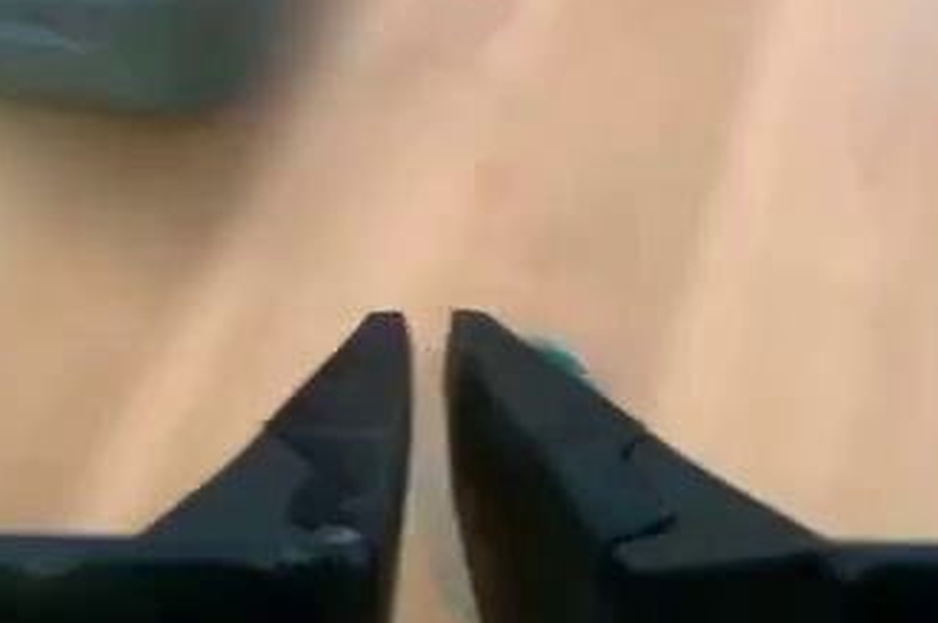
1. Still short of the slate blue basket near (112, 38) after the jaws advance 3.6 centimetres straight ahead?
yes
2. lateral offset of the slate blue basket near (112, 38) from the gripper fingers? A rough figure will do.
left: 5 centimetres
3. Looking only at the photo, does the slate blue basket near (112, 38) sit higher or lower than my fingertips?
higher
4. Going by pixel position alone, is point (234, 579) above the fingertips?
no
